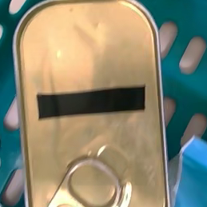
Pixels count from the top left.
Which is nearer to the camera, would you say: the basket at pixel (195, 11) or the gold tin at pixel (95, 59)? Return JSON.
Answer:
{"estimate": "gold tin"}
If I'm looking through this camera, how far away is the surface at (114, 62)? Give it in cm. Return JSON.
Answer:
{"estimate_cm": 12.1}
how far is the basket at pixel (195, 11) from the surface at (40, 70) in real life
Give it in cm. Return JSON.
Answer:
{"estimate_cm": 9.4}
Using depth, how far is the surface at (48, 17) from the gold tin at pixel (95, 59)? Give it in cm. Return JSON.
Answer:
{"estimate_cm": 2.4}
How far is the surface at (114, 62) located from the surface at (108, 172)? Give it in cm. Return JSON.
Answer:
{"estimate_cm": 4.3}
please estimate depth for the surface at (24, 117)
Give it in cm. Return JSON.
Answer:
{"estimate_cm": 12.5}
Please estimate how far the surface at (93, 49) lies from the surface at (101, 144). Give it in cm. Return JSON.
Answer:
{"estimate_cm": 3.7}
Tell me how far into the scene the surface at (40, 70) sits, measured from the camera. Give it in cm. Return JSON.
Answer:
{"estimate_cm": 12.3}
